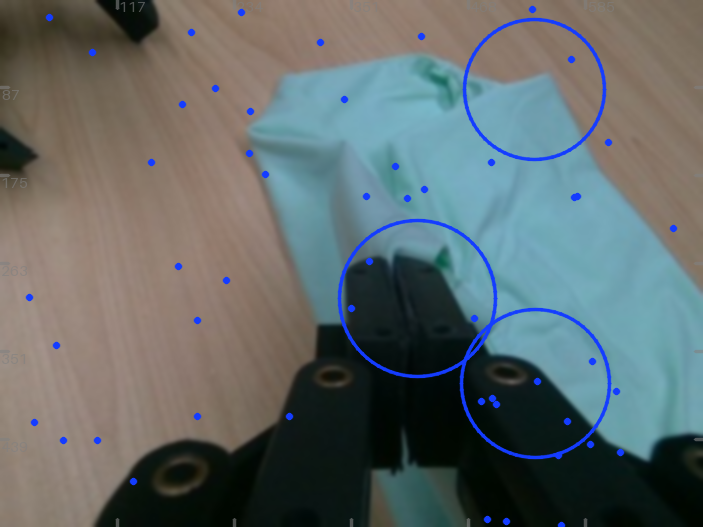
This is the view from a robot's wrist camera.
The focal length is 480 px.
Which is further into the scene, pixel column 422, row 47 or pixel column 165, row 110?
Pixel column 422, row 47.
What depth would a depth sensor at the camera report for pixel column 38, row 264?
181 mm.
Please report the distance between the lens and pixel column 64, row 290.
178 mm.
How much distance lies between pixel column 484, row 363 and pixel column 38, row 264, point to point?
177 mm.
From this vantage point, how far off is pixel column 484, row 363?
76 mm.
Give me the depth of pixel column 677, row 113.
289 mm.
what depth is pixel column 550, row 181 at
243 mm.
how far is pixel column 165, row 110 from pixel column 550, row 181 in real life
192 mm.
